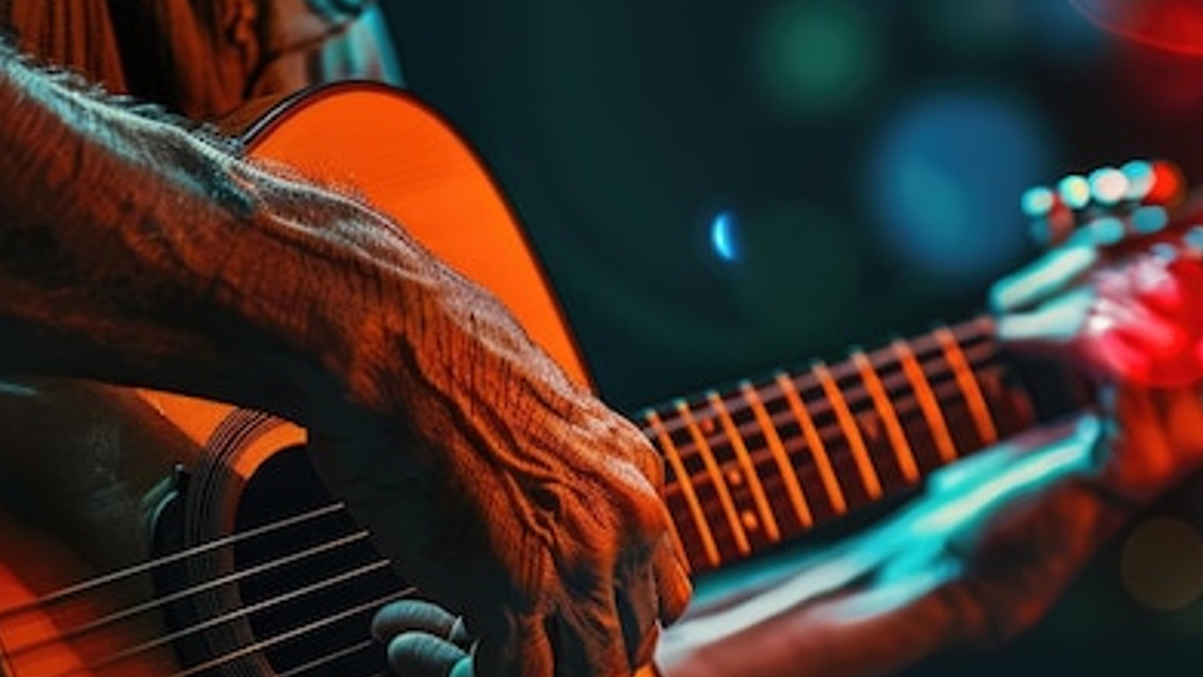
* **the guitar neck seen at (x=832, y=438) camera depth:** 1.34 metres
